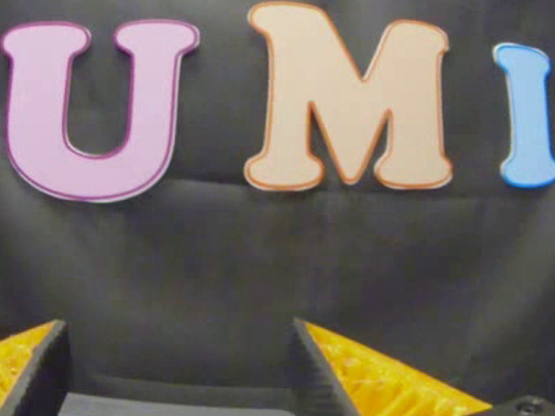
Prompt: How far does the spot at pixel (x=364, y=245) lie from the point of view of this shot? Reply in plain English.
Response: Maybe 64.5 centimeters.

Prompt: Compute the depth of the spot at pixel (x=365, y=229) in camera coordinates. Reply in plain English.
Response: That's 64.3 centimeters.

Prompt: How far off is the spot at pixel (x=533, y=199) from whoever took this picture? Reply in plain English.
Response: 70.8 centimeters.

Prompt: If I'm looking through this camera, how far away is the spot at pixel (x=190, y=226)? Reply in plain English.
Response: Somewhere near 60.8 centimeters.

Prompt: From where this photo was taken, how far away is the spot at pixel (x=317, y=227)? Reply in plain English.
Response: It's 63.2 centimeters away.

Prompt: Estimate the camera's range to the spot at pixel (x=386, y=98). Reply in plain English.
Response: It's roughly 61.5 centimeters from the lens.

Prompt: I'm wondering how far the spot at pixel (x=317, y=227) is from the spot at pixel (x=365, y=229). Reply in plain English.
Response: The distance is about 7.2 centimeters.

